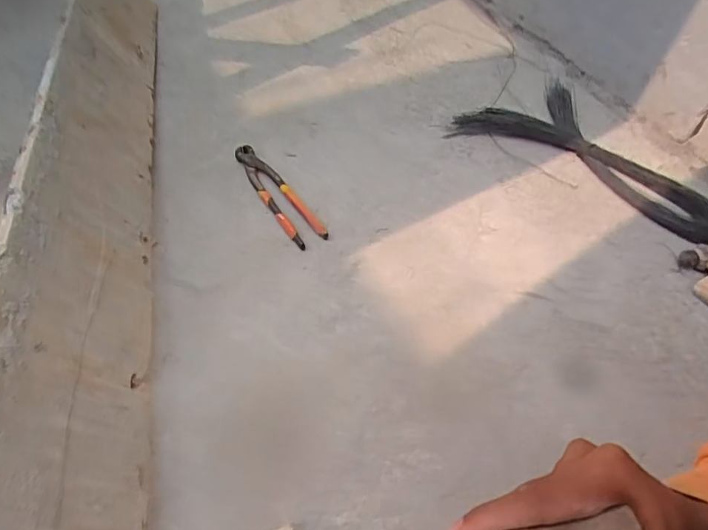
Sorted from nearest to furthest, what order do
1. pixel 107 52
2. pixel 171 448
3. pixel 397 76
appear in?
pixel 171 448 → pixel 107 52 → pixel 397 76

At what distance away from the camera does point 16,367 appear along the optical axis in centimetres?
36.9

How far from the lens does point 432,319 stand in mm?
605

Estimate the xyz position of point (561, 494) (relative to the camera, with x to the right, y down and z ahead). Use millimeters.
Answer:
(104, 115, 253)

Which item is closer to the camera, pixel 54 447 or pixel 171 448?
pixel 54 447

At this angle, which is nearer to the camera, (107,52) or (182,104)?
(107,52)

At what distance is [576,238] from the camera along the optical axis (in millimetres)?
699

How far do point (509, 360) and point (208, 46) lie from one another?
869 millimetres

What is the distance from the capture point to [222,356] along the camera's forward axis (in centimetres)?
56.5

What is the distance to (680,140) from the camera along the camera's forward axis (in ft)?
2.632

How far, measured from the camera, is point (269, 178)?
736mm

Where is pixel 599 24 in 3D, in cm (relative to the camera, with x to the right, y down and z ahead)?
(43.6, -42.7, 87.3)

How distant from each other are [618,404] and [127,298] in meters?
0.550

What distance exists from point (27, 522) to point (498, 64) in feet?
3.254

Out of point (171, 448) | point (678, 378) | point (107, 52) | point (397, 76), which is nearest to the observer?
point (171, 448)

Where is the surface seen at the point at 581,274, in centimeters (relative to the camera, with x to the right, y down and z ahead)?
(30.3, 1.2, 66.2)

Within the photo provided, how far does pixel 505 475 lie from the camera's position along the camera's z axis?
50.5 cm

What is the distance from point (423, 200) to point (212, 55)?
1.906 ft

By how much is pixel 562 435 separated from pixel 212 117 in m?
0.716

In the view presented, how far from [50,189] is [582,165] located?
2.420ft

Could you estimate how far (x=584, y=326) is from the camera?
61.4 centimetres

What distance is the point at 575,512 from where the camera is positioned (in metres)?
0.251

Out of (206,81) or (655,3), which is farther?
(206,81)
